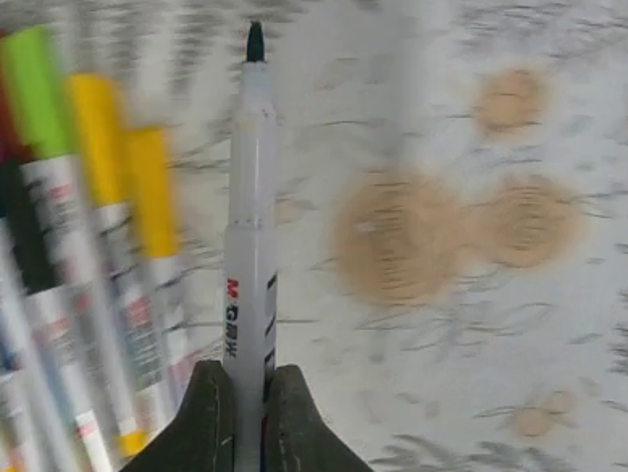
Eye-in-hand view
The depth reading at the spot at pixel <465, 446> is 24.0 cm.
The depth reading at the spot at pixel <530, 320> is 23.5 cm.
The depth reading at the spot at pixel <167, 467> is 8.5 cm.
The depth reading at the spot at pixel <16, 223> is 21.2 cm.
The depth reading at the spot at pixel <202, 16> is 22.4 cm.
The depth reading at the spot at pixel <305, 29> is 22.5 cm.
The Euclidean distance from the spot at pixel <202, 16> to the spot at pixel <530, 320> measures 14.5 cm.
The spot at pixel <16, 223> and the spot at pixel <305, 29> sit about 10.9 cm from each other.
